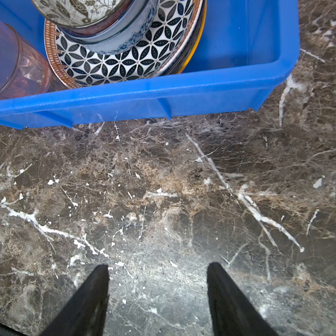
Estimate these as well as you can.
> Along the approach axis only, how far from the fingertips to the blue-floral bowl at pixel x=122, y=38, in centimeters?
15.6 centimeters.
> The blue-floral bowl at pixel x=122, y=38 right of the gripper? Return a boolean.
False
